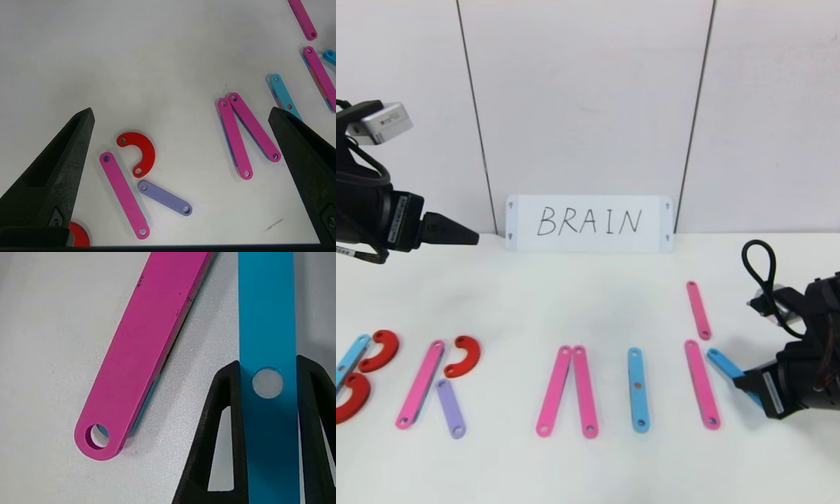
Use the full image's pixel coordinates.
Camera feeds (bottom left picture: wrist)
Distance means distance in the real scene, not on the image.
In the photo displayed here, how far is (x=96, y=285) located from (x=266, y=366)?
78 millimetres

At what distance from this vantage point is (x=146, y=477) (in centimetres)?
15.7

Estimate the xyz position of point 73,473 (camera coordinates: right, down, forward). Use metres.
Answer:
(-0.038, 0.040, 0.167)

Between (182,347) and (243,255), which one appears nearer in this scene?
(243,255)

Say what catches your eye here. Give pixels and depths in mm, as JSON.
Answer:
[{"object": "light-blue strip", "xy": [266, 301], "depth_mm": 124}]

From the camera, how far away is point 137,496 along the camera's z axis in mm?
159

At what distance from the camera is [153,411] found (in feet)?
0.510

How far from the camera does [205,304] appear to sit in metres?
0.148

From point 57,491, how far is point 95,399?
47 mm

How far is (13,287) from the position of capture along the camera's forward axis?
0.568ft

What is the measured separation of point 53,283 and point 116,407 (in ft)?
0.193

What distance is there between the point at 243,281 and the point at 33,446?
11.1cm

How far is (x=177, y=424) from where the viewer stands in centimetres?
15.3

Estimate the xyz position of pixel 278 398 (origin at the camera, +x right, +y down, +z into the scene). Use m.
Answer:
(0.036, 0.007, 0.121)

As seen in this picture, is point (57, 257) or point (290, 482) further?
point (57, 257)

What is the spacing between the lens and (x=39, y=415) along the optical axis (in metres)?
0.171

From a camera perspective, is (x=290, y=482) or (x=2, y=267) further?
(x=2, y=267)

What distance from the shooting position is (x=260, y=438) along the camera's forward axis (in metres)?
0.122
